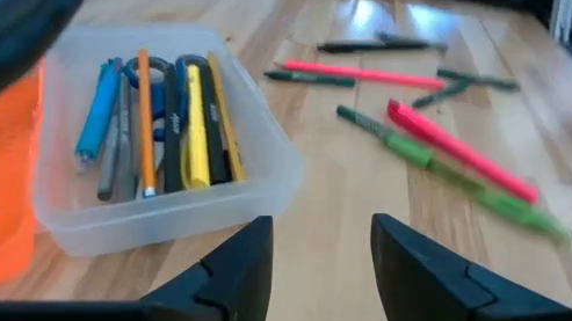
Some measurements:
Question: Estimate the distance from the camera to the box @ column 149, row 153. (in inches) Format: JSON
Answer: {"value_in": 9.0}

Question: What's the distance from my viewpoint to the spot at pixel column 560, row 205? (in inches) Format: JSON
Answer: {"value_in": 10.4}

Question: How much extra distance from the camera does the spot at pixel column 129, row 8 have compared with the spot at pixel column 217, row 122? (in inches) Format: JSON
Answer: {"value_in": 7.3}

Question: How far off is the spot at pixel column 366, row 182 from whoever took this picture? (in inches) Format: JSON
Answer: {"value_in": 10.2}

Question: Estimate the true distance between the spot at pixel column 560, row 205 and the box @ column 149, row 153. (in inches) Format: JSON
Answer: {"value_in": 11.2}

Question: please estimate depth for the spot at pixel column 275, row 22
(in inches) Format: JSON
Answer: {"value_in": 18.5}

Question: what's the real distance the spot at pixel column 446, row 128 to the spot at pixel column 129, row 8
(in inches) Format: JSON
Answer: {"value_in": 15.0}

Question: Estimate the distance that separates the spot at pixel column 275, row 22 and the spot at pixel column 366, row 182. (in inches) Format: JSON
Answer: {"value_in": 11.5}

